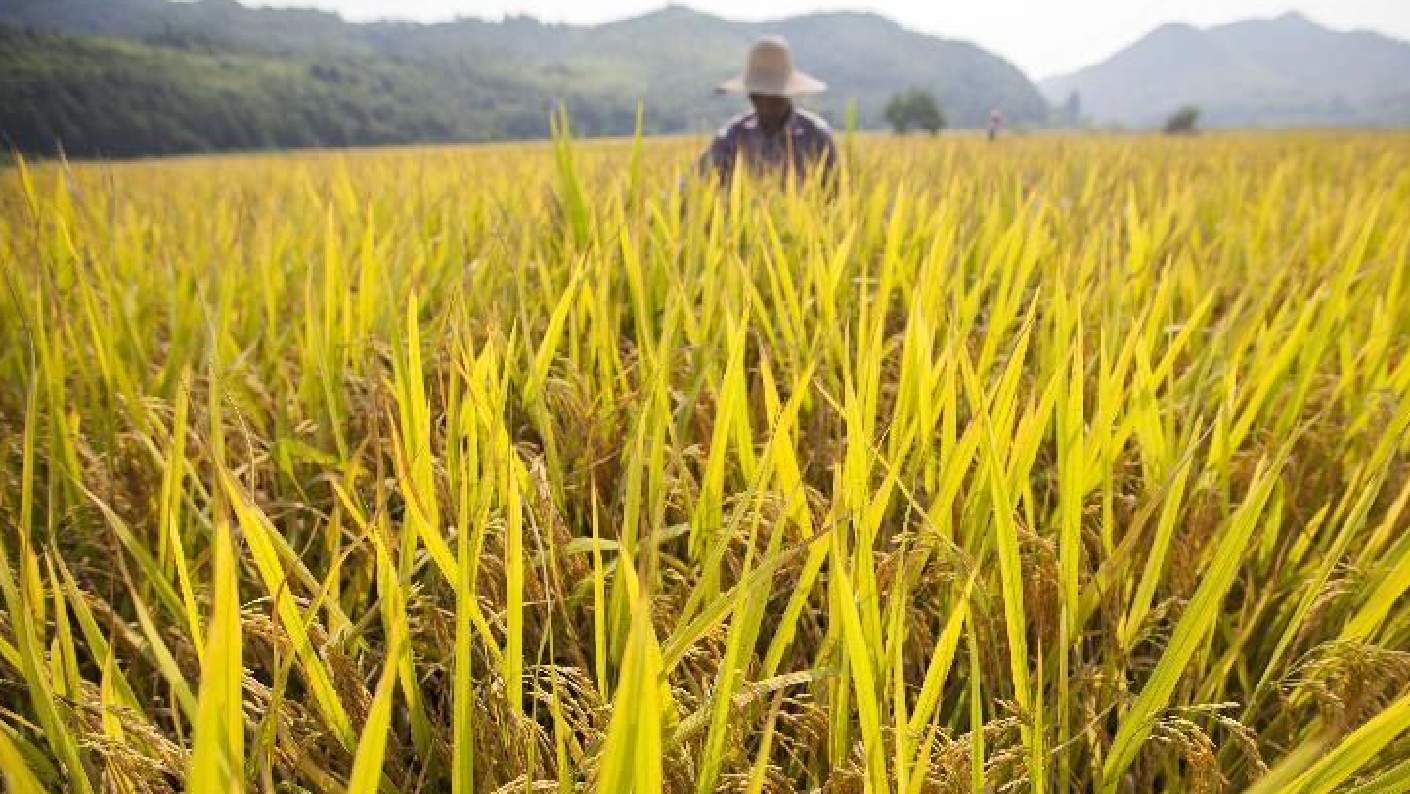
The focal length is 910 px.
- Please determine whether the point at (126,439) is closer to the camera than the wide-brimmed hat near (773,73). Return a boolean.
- True
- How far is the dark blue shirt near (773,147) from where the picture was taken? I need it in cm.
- Around 347 cm.
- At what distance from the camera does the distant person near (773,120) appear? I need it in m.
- Around 3.41 m.
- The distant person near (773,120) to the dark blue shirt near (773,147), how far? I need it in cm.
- Around 10 cm.
